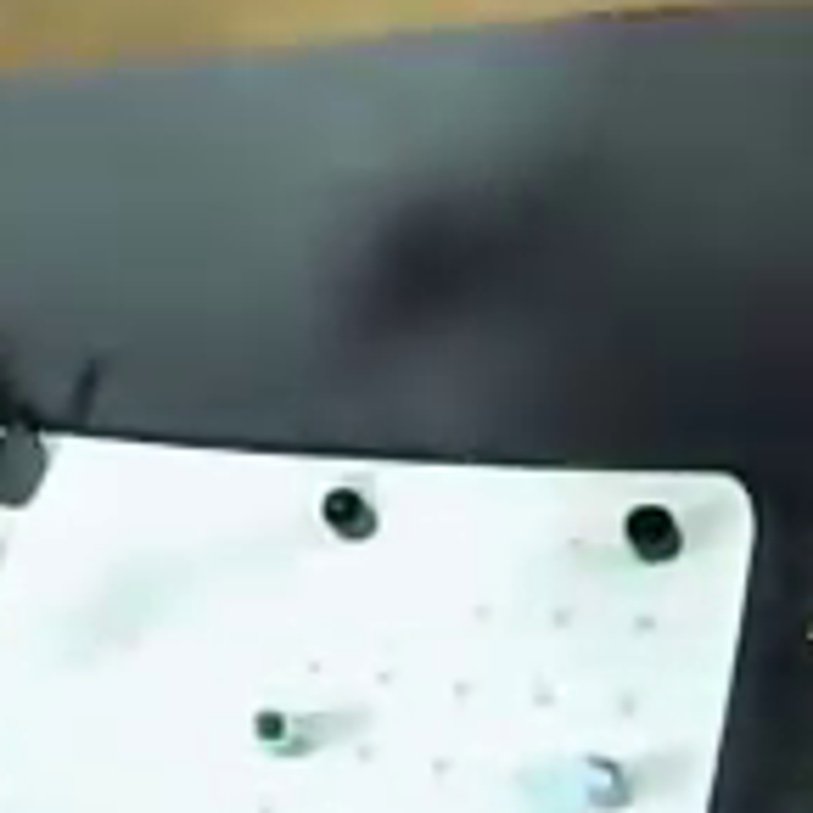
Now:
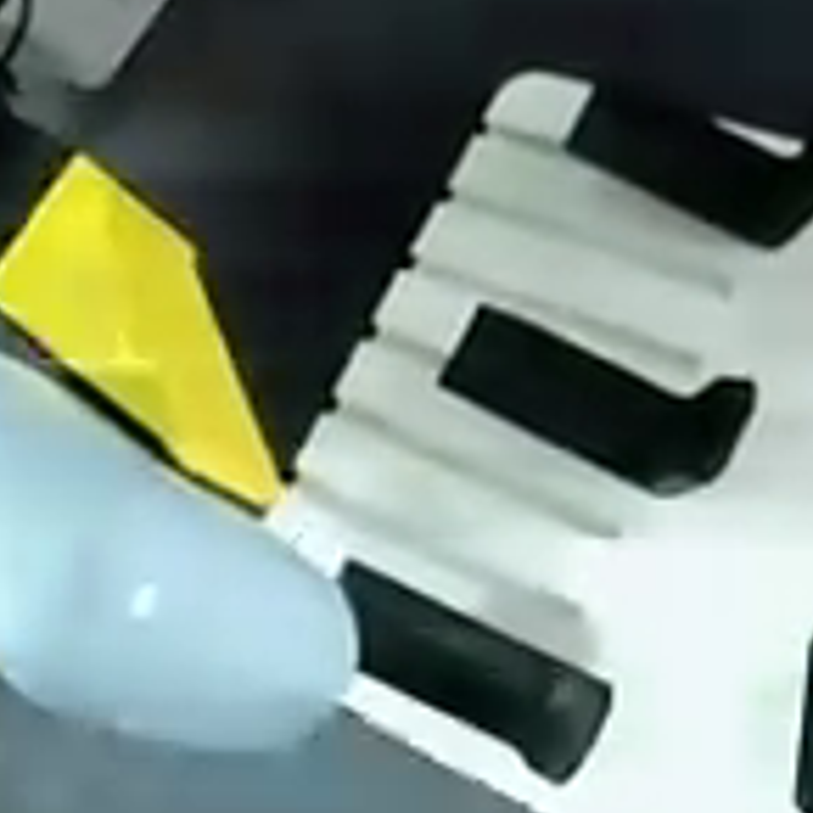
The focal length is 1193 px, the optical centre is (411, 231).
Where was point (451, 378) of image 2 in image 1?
out of view
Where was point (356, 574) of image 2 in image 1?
out of view
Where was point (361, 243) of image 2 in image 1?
out of view
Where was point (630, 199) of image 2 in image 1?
out of view
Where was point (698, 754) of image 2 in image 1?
out of view
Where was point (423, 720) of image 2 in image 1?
out of view
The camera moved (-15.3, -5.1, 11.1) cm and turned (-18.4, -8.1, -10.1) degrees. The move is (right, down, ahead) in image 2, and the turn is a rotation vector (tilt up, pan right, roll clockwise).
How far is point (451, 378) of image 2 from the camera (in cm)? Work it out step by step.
In image 1: out of view, so can't triangulate
Estimated depth ~ 24.7 cm
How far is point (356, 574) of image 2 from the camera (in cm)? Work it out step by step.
In image 1: out of view, so can't triangulate
Estimated depth ~ 23.4 cm
